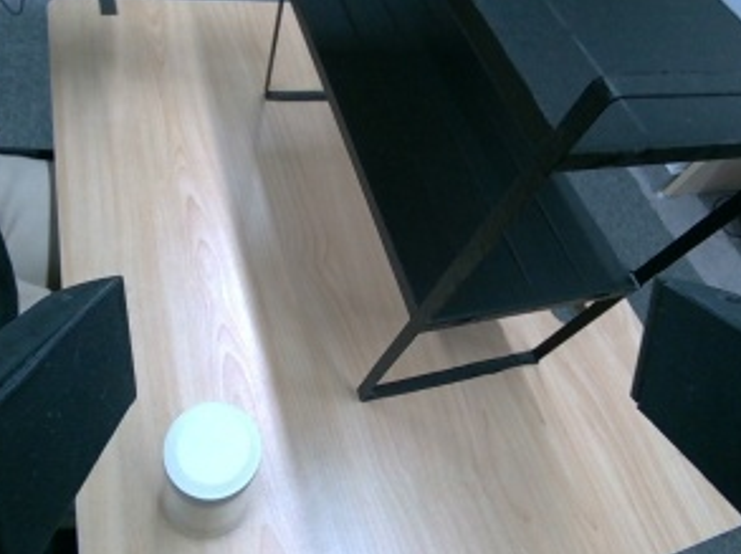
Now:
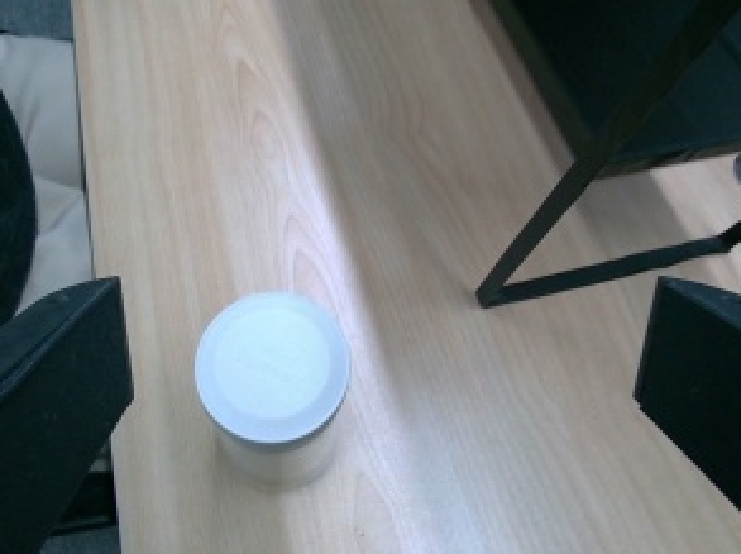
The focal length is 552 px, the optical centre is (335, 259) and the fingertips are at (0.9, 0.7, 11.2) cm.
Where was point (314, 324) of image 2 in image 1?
[237, 411]
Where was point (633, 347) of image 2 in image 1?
[466, 434]
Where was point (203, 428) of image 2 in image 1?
[149, 492]
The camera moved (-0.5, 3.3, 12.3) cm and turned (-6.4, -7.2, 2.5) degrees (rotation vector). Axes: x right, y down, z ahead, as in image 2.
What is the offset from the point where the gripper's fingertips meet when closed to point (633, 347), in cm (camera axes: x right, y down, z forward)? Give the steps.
Same point in image 1: (466, 434)
Lens distortion: small
Without the rotation = (466, 434) rotated by (6.4, 7.2, -2.5) degrees = (543, 366)
Disparity in x = 543 − 633 = -90 px
Pixels from centre = 543 − 335 = 208 px
Depth = (focal length × move right − pixels from centre × move ahead) ÷ disparity = (552 × (-0.5) − 208 × 12.3) ÷ (-90) = (-276 − 2558.4) ÷ (-90) = -2834.4 ÷ (-90) = 31.5 cm
Right of the camera ≈ 17.1 cm
Down from the camera ≈ 5.1 cm
Offset = (right, down, depth) − fingertips = (17.1, 5.1, 31.5) − (0.9, 0.7, 11.2) = (16.2, 4.4, 20.3) cm
Is that point where the fingertips would close? no
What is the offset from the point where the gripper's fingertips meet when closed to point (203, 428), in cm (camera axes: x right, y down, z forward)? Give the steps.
Same point in image 1: (149, 492)
Lens distortion: small
Without the rotation = (149, 492) rotated by (6.4, 7.2, -2.5) degrees = (237, 422)
Disparity in x = 237 − 203 = 34 px
Pixels from centre = 237 − 335 = -98 px
Depth = (focal length × move right − pixels from centre × move ahead) ÷ disparity = (552 × (-0.5) − (-98) × 12.3) ÷ 34 = (-276 − (-1205.4)) ÷ 34 = 929.4 ÷ 34 = 27.3 cm
Right of the camera = (x − centre x) × depth ÷ focal length = (203 − 335) × 27.3 ÷ 552 = -6.5 cm
Down from the camera = (y − centre y) × depth ÷ focal length = (428 − 259) × 27.3 ÷ 552 = 8.4 cm
Offset = (right, down, depth) − fingertips = (-6.5, 8.4, 27.3) − (0.9, 0.7, 11.2) = (-7.4, 7.7, 16.1) cm
Is that point where the fingertips would close? no
